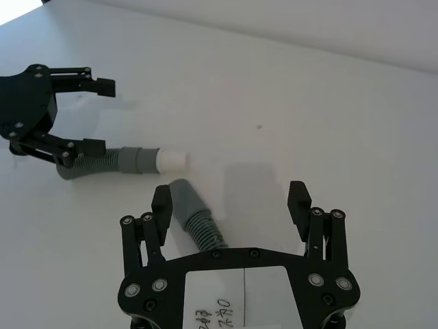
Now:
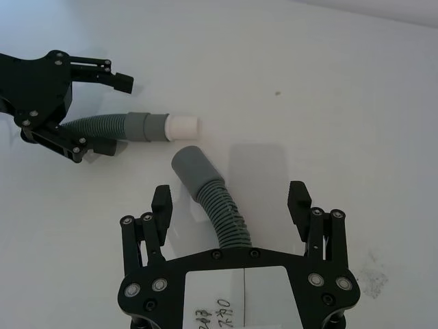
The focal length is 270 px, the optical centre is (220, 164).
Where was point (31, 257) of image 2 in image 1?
[19, 296]
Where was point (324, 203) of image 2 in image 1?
hidden
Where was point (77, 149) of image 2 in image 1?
moved
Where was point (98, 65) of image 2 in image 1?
moved
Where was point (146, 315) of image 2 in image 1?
on the gripper
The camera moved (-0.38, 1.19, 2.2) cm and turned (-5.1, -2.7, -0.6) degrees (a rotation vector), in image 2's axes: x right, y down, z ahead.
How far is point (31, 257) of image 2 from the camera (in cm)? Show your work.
Match in image 1: (19, 296)
Lens distortion: small
Without the rotation = (19, 296) rotated by (5.1, 2.7, 0.6) degrees = (44, 262)
Parallax in x = 44 - 31 = 13 px
Pixels from centre = 44 - 220 = -176 px
Depth = (focal length · move right - pixels from centre · move ahead) / parallax = (270 · (-0.38) - (-176) · 2.2) / 13 = (-102.6 - (-387.2)) / 13 = 284.6 / 13 = 21.9 cm
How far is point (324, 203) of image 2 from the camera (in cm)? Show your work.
Match in image 1: hidden, so can't triangulate
Depth ≈ 19.5 cm
